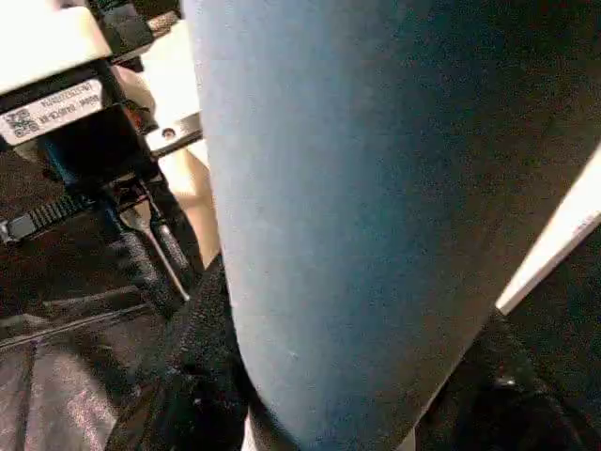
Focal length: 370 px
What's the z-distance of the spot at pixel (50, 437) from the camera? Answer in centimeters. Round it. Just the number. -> 22
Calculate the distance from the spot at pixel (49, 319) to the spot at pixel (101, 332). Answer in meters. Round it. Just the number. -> 0.04
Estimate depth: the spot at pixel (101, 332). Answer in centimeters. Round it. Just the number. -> 27
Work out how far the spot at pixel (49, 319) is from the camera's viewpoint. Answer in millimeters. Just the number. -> 273
